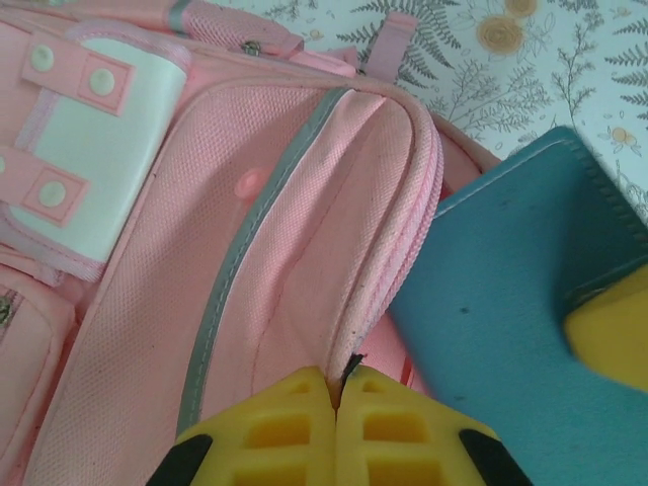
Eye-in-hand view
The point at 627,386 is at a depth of 10.8 centimetres.
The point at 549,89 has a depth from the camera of 32.6 centimetres.
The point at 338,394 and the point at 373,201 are 4.7 centimetres apart.
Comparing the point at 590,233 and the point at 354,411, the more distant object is the point at 590,233.
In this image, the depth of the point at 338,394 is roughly 7.9 centimetres.
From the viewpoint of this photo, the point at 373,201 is 10.0 centimetres away.
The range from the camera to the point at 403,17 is 34.0 centimetres.
